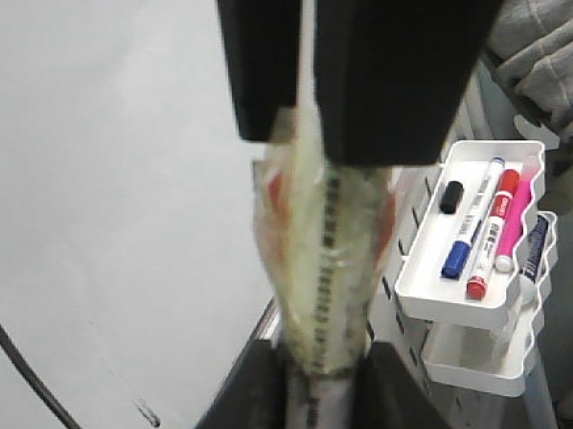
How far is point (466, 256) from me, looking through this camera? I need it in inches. approx. 20 inches
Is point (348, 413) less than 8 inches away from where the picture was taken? yes
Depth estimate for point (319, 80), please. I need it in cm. approx. 8 centimetres
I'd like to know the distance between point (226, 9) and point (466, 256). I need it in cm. approx. 45 centimetres
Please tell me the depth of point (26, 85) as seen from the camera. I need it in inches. approx. 9 inches
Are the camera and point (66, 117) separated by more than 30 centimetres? no
